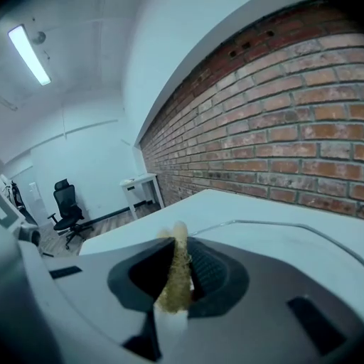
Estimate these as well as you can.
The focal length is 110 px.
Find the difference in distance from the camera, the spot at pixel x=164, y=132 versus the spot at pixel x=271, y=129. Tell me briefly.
It's 73.6 cm deeper.
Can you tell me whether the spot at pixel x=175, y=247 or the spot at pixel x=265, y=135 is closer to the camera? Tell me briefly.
The spot at pixel x=175, y=247, I think.
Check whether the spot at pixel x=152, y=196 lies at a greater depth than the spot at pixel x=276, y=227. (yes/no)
yes
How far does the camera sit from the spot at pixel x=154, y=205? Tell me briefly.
The camera is 226.1 cm from the spot at pixel x=154, y=205.
